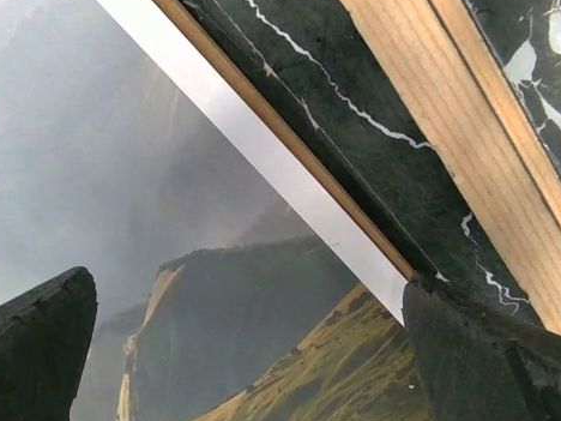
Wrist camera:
Input: What distance is there between the spot at (52,389) and the spot at (296,72)? Answer in centimetres.
Output: 9.8
Input: Give me the direct distance from the spot at (145,409) to the spot at (175,130). Answer in centimetres.
Output: 13.7
Input: depth from camera for the spot at (296,72)
Answer in centimetres.
Output: 13.8
Input: What's the z-distance of the spot at (175,130) from the camera? Answer in centimetres.
Output: 15.0
Input: Does the spot at (145,409) fall at a range of less than 50 centimeters from the camera? True or false?
Output: true
